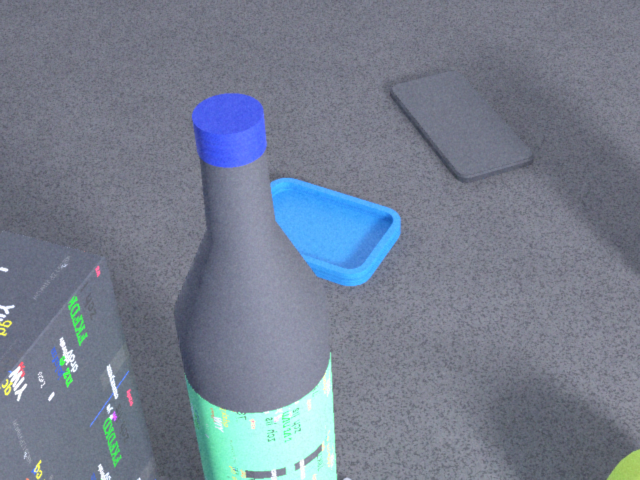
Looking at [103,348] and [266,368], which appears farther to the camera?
[103,348]

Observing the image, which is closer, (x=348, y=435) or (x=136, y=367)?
(x=348, y=435)

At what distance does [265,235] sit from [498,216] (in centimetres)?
40.9

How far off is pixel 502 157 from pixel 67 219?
370 millimetres

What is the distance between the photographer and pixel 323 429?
0.542 m

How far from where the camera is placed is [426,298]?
76.8 cm

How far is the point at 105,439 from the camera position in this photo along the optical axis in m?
0.573

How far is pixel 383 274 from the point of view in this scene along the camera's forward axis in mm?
789

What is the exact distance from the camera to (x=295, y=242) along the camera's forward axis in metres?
0.815

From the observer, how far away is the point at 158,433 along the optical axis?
2.243 ft

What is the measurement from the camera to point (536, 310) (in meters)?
0.754

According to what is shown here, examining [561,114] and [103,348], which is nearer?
[103,348]

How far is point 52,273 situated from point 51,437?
0.082 metres

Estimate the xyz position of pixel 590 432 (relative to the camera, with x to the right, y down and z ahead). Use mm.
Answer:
(176, 125, 670)

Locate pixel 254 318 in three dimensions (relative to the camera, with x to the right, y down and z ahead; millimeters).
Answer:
(-30, 36, 472)

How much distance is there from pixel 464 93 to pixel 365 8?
19.8 centimetres

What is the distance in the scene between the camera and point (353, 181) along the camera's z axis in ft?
2.871
